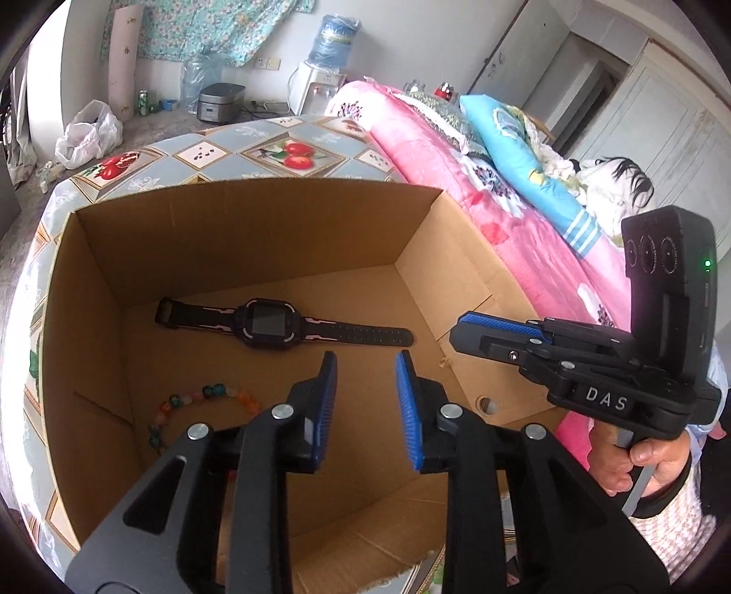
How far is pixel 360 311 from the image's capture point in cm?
26.5

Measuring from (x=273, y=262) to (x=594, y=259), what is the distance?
0.664 m

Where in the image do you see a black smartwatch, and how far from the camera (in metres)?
[270, 322], 0.211 metres

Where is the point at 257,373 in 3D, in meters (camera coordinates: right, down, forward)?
(-0.083, 0.063, 0.196)

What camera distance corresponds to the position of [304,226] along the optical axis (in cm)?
20.9

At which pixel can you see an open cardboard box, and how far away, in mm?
(238,247), 193 mm

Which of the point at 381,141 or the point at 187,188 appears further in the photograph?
the point at 381,141

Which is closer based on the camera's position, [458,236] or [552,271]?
[458,236]

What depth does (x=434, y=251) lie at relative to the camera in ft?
0.862

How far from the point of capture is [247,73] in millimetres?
1302

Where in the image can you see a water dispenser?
[320, 78]

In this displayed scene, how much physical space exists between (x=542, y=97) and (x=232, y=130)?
330.0cm

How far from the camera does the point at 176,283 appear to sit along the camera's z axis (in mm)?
187

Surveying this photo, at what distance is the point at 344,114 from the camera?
0.656m

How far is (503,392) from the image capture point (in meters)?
0.209

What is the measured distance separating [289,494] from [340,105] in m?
0.844

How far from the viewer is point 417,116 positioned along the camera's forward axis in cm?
58.9

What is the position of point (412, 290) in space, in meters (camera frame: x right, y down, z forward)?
(0.049, 0.000, 0.300)

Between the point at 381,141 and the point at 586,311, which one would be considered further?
the point at 381,141

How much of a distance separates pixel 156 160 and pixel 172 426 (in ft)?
1.137
